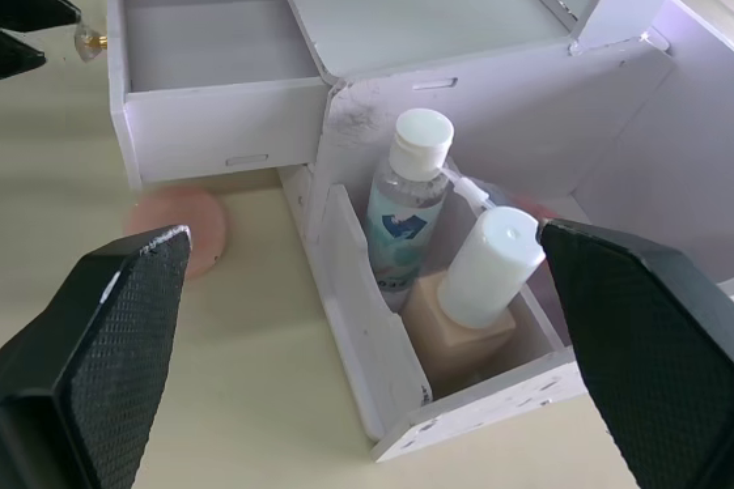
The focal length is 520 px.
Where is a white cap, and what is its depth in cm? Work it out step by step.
Position in the image: (423, 141)
Edge pixels: (412, 181), (429, 110)
Size in the image = √((429 − 412)² + (181 − 110)²) = 73 px
Physical size ≈ 2.8 cm
Depth = focal length × physical size / size in the image = 520 × 2.8 / 73 = 19.9 cm
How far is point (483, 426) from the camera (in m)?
0.244
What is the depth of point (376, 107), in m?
0.209
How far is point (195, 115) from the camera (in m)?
0.198
